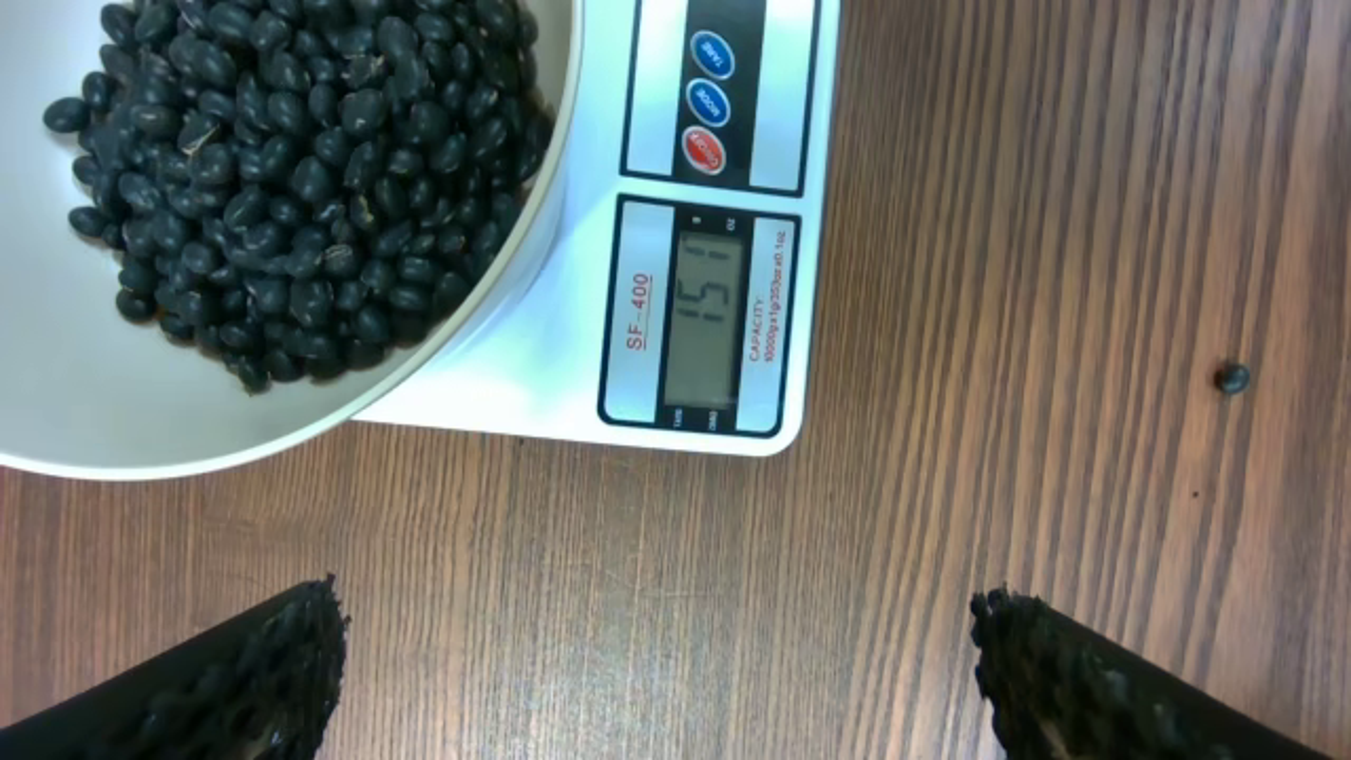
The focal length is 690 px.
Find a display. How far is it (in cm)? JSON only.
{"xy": [701, 357], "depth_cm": 20.4}
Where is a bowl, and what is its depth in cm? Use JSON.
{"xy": [123, 410], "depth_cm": 15.0}
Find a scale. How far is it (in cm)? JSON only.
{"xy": [644, 355], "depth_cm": 20.3}
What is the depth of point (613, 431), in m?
0.203
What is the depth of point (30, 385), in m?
0.142
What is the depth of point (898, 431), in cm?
22.0
